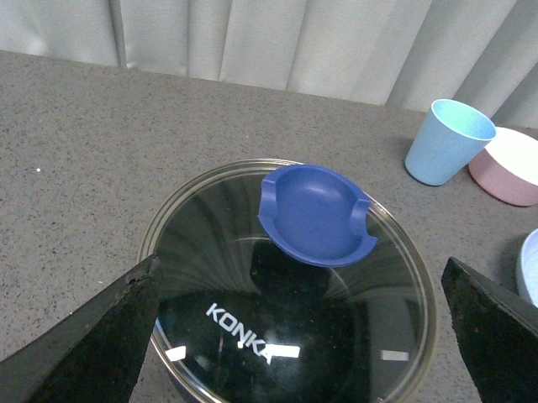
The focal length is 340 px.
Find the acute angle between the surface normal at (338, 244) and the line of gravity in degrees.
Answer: Approximately 20°.
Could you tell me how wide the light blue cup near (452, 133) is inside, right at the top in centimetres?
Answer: Approximately 6.8 cm.
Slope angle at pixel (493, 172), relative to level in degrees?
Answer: Approximately 79°.
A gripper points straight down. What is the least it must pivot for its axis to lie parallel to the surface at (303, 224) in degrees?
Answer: Approximately 84°.
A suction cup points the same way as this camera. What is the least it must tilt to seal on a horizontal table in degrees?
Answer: Approximately 44°.
